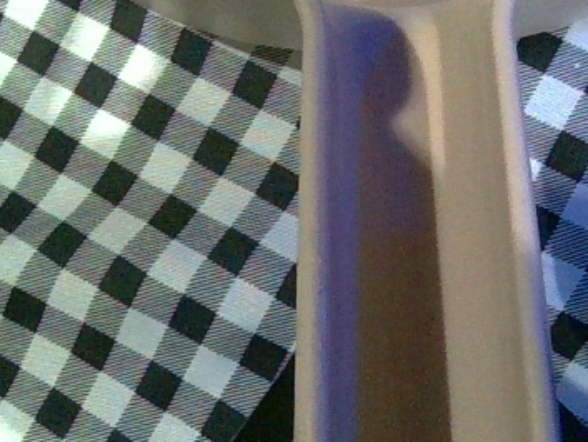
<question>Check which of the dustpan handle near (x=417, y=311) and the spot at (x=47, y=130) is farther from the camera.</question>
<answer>spot at (x=47, y=130)</answer>
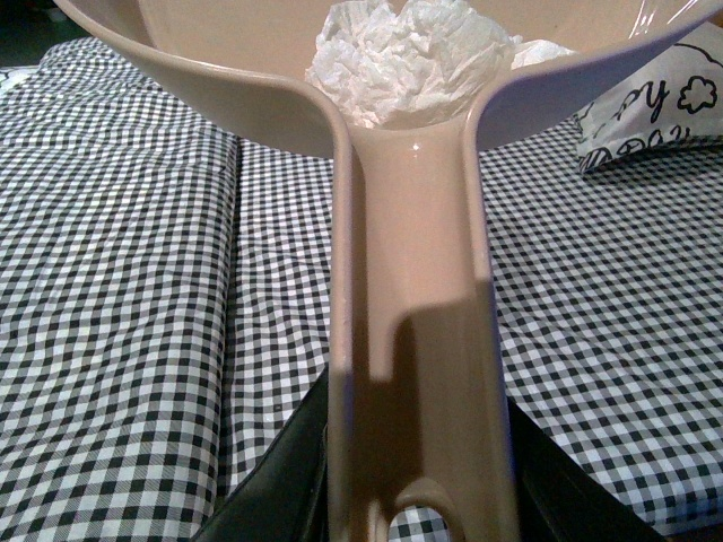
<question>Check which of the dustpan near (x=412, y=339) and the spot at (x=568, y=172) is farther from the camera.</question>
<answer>spot at (x=568, y=172)</answer>
